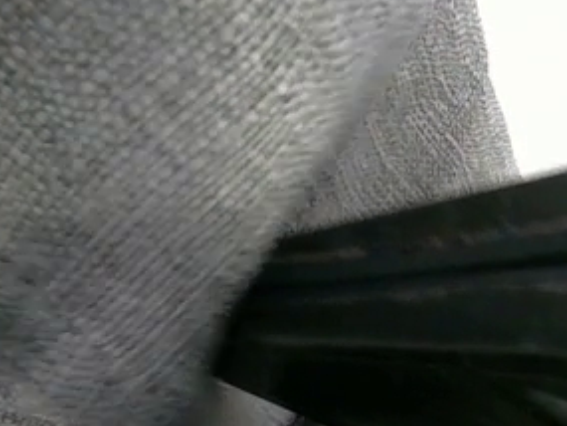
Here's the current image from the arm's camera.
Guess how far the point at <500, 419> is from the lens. 7.3 cm
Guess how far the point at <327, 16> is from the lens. 8.5 cm
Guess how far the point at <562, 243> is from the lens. 6.4 cm
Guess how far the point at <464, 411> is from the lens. 7.3 cm
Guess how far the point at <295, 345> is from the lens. 7.6 cm
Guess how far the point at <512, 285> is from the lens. 6.5 cm
